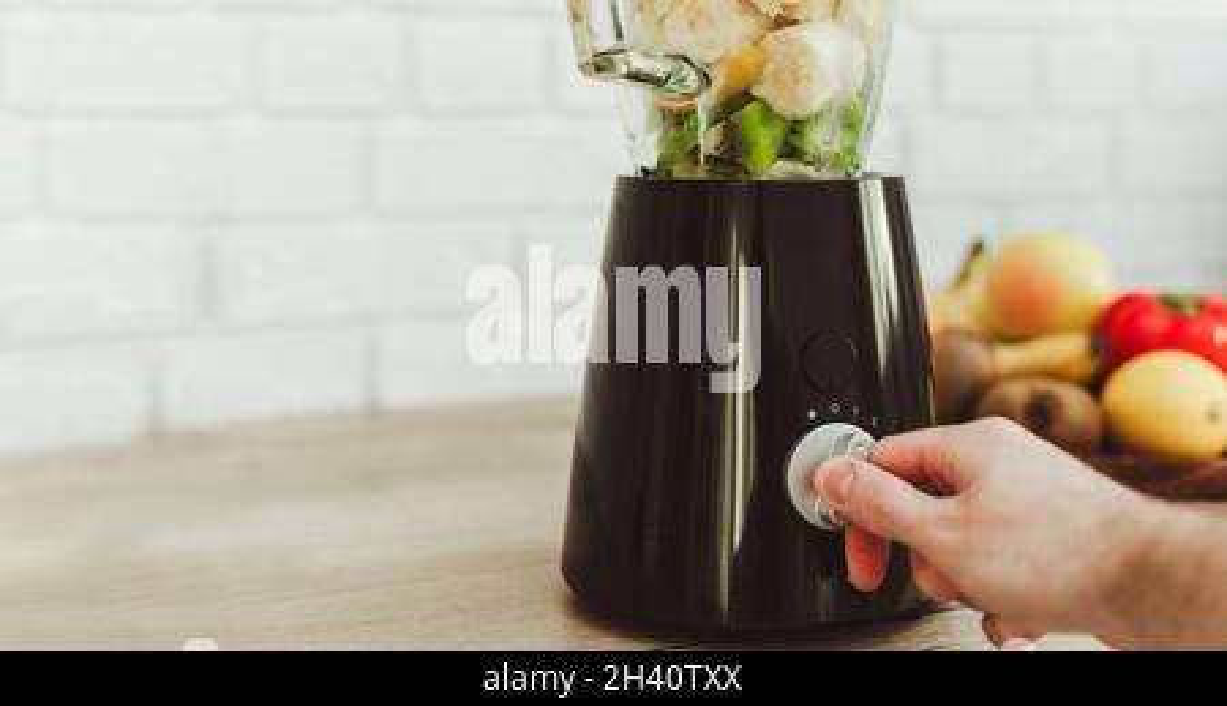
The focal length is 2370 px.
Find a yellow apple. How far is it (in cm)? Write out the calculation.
Position in the image: (1048, 284)
Edge pixels: (988, 303), (1111, 265)
Apparent span = sqrt((1111 - 988)^2 + (303 - 265)^2) = 129 px
Real span: about 7.9 cm
Distance from the camera = focal length * real span / apparent span = 2370 * 7.9 / 129 = 145.1 cm
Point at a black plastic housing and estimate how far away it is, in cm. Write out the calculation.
Position in the image: (732, 451)
Edge pixels: (672, 625), (824, 183)
Apparent span = sqrt((824 - 672)^2 + (625 - 183)^2) = 467 px
Real span: about 19.8 cm
Distance from the camera = focal length * real span / apparent span = 2370 * 19.8 / 467 = 100.5 cm
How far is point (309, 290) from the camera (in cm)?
150.1
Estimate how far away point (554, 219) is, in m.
1.58
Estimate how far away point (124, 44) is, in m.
1.41
